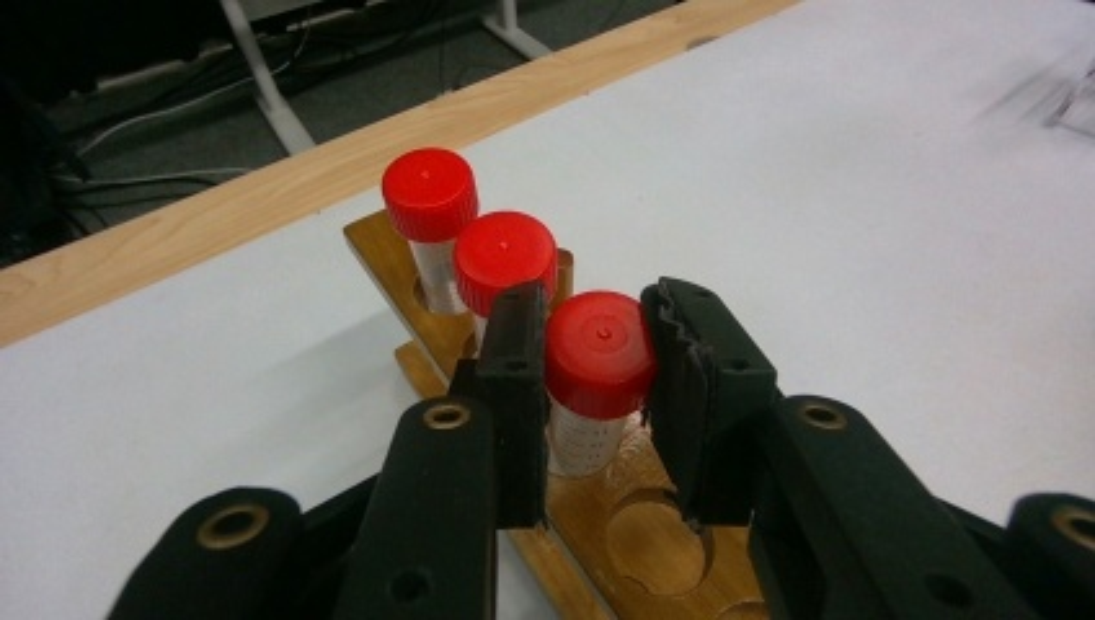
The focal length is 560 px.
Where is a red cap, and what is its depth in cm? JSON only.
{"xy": [427, 184], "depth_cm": 12.2}
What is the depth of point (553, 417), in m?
0.094
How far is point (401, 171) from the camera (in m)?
0.125
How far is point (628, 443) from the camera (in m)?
0.109
